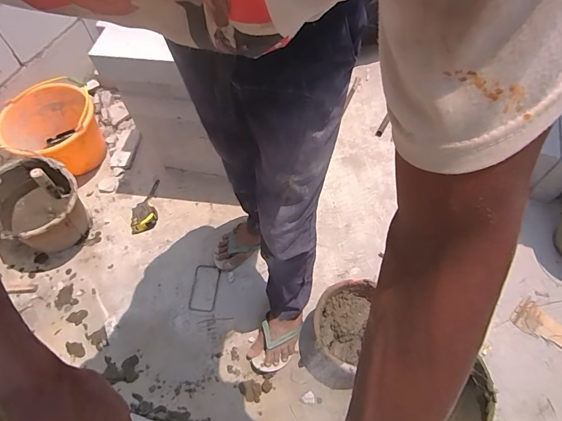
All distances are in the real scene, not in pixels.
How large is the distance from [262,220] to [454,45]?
0.569 m

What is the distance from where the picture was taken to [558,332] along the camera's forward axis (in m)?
1.016

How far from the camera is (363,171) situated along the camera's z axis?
4.433ft

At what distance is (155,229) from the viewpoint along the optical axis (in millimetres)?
1235

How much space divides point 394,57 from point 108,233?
1251 mm

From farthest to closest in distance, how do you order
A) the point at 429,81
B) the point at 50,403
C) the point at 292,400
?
1. the point at 292,400
2. the point at 50,403
3. the point at 429,81

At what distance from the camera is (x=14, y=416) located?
0.304 metres

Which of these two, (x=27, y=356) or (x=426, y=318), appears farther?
(x=27, y=356)

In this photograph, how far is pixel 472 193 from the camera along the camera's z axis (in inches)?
6.60

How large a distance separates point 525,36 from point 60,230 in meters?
1.363

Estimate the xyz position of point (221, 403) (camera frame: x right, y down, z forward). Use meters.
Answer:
(-0.155, 0.514, 0.971)

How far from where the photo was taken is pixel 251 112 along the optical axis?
539 millimetres

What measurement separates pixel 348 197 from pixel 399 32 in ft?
3.798

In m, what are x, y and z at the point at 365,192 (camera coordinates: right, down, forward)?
(0.310, -0.065, 1.305)

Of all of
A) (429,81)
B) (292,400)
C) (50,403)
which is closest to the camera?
(429,81)

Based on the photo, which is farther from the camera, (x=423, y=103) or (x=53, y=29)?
(x=53, y=29)

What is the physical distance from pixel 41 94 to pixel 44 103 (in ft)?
0.101

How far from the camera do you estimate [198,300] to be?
1.119 meters

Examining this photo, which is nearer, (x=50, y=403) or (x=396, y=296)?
(x=396, y=296)

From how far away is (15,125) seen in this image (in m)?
1.249

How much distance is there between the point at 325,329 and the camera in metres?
0.916

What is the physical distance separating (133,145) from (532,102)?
4.699 ft

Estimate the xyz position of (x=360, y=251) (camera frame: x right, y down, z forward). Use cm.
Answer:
(26.7, 13.6, 118.3)
